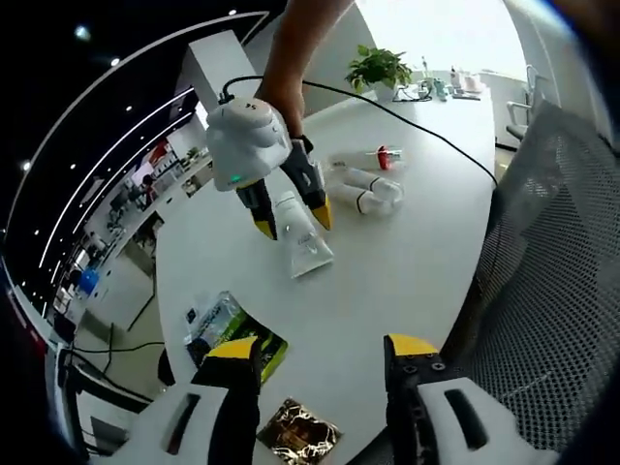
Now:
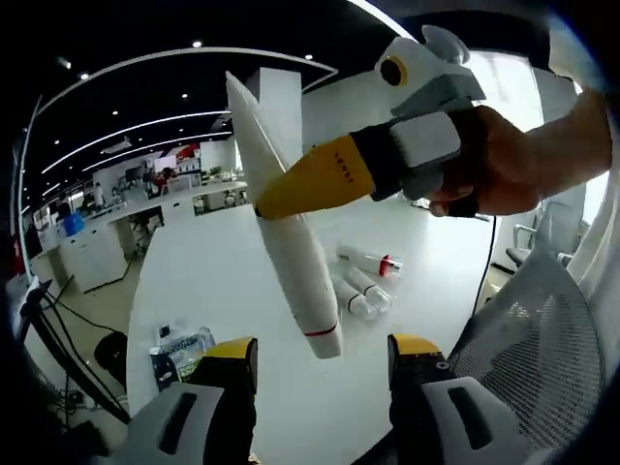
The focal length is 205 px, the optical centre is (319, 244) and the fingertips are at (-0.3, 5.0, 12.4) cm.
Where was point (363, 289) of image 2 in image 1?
[368, 184]
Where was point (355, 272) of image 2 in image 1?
[354, 173]
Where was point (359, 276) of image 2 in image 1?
[361, 175]
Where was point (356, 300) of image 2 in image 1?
[363, 198]
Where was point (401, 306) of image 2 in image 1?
[415, 192]
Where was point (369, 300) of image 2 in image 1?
[378, 194]
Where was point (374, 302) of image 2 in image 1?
[384, 195]
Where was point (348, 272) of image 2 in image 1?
[347, 175]
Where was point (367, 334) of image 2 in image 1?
[387, 231]
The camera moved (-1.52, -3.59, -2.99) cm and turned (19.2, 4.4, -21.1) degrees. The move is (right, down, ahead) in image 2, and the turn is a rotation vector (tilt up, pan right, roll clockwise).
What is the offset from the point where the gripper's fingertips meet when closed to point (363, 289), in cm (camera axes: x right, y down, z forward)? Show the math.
Match in image 1: (368, 184)
Lens distortion: too large to triangulate
Estimated depth ~ 33.5 cm
Right of the camera ~ 7.4 cm
Down from the camera ~ 7.5 cm
From the fingertips = (right, down, depth) - fingertips = (7.4, 7.5, 33.5) - (-0.3, 5.0, 12.4) = (7.7, 2.5, 21.1) cm
Would closing now pinch that exact spot? no
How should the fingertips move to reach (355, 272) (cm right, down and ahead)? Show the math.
Match in image 1: (354, 173)
Lens distortion: too large to triangulate
Estimated depth ~ 38.0 cm
Right of the camera = (x - centre x) * depth / focal length = (355 - 319) * 38.0 / 205 = 6.7 cm
Down from the camera = (y - centre y) * depth / focal length = (272 - 244) * 38.0 / 205 = 5.2 cm
From the fingertips = (right, down, depth) - fingertips = (6.7, 5.2, 38.0) - (-0.3, 5.0, 12.4) = (7.0, 0.2, 25.6) cm
Would closing now pinch that exact spot? no
